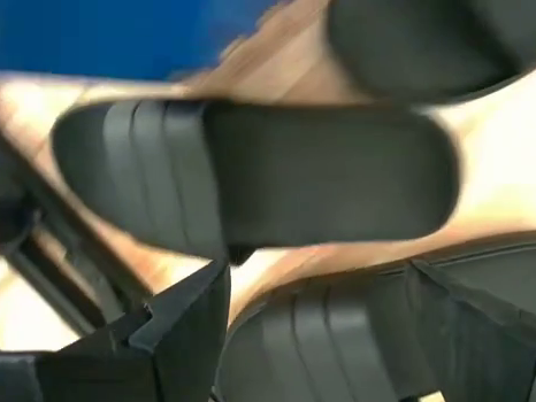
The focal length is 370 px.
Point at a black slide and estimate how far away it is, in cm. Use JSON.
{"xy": [224, 178], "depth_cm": 23.8}
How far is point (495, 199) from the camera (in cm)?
21.0
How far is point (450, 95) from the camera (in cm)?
20.4
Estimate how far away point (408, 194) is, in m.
0.222
